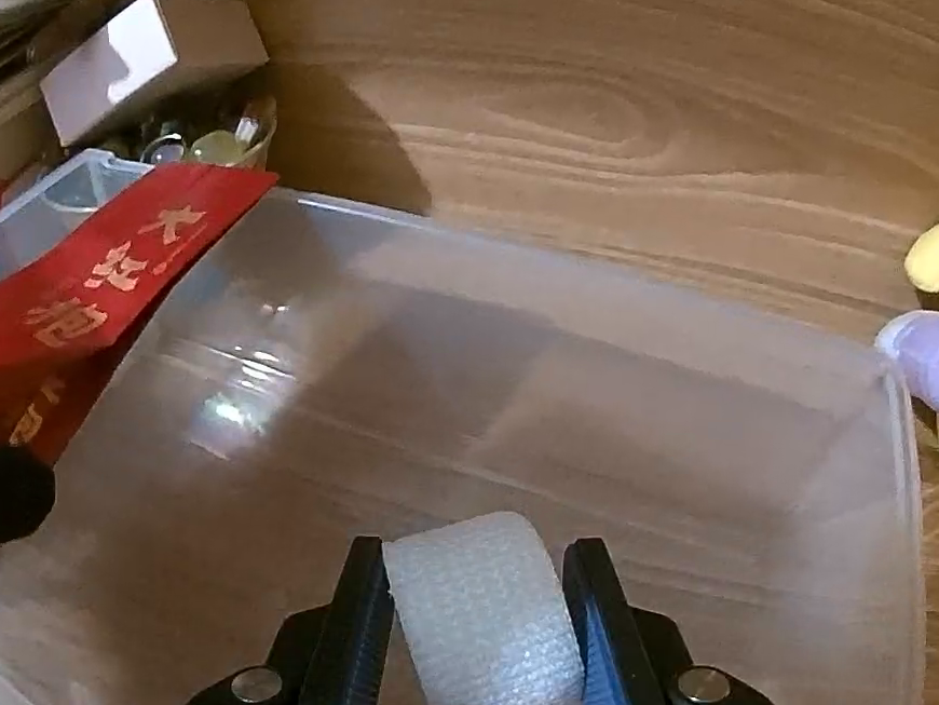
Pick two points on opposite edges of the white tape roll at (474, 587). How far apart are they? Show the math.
Physical span ≈ 2.4 cm
Opposite edges: (410, 654), (565, 608)
Span in pixels = √((565 − 410)² + (654 − 608)²) = 162 px
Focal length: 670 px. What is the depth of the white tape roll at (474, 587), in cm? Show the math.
Depth = focal length × physical span ÷ span in pixels = 670 × 2.4 ÷ 162 = 9.9 cm
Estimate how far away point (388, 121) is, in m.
0.277
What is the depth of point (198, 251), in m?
0.145
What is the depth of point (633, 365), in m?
0.167
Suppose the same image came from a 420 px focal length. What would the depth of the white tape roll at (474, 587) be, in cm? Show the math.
Depth = focal length × physical span ÷ span in pixels = 420 × 2.4 ÷ 162 = 6.2 cm
